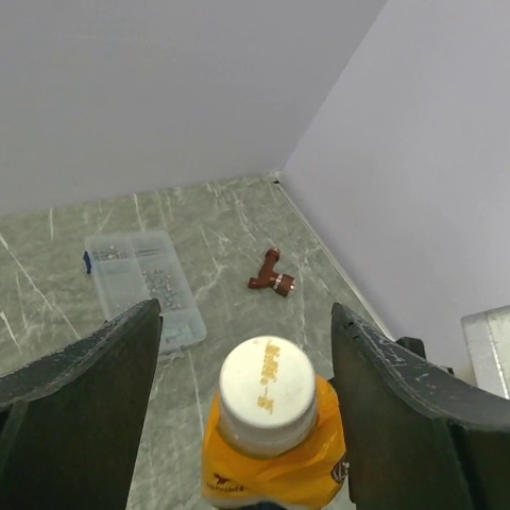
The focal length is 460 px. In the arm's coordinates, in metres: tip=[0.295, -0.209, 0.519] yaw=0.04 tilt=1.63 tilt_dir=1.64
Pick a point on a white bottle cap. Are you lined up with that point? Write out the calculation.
White bottle cap: at (267, 377)
Where the gripper would land if lowered straight down: below the image
Error right in the image: about 0.008 m
Error up in the image: about -0.021 m (measured in the arm's xy plane; from this camera angle, the point appears above the landing spot)
Image right, in the arm's axes = (cos(yaw), sin(yaw)) = (cos(0.04), sin(0.04)) = (0.999, 0.040)
Image up, in the arm's axes = (-sin(yaw), cos(yaw)) = (-0.040, 0.999)
Move = error right * image right + error up * image up = 0.008 * (0.999, 0.040) + (-0.021) * (-0.040, 0.999) = (0.009, -0.021) m
New position = tip + move = (0.295, -0.209) + (0.009, -0.021) = (0.304, -0.230) m
Length of the move = sqrt(0.009^2 + (-0.021)^2) = 0.023 m
Lined up (within 0.02 m)? 0.023 >= 0.02, so no
